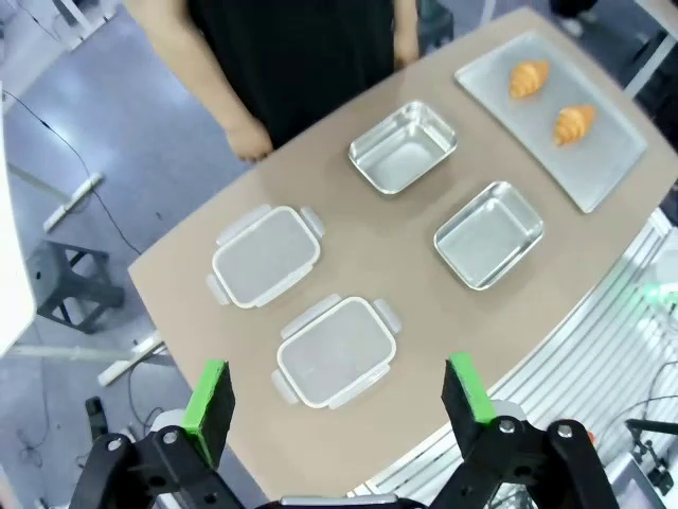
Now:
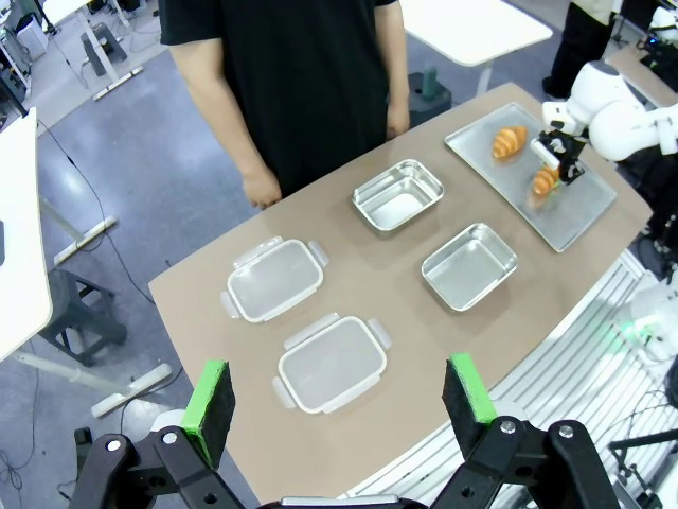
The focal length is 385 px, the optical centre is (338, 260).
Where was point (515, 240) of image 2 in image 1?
[538, 198]
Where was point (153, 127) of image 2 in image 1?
[131, 72]
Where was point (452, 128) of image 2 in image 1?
[463, 61]
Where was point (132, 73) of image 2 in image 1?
[106, 18]
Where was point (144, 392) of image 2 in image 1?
[148, 355]
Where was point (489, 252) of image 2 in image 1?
[512, 215]
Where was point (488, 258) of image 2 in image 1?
[510, 221]
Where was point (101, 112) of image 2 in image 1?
[76, 64]
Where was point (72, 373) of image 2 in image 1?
[72, 352]
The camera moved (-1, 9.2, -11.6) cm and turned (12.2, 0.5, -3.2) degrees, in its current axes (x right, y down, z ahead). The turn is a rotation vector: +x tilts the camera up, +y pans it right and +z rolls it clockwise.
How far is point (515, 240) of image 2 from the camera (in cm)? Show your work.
Match in image 1: (538, 198)
Lens distortion: too large to triangulate
Estimated depth ≈ 80.3 cm
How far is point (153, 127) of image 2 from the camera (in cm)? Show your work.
Match in image 1: (131, 72)
Lens distortion: too large to triangulate
Estimated depth ≈ 234.5 cm
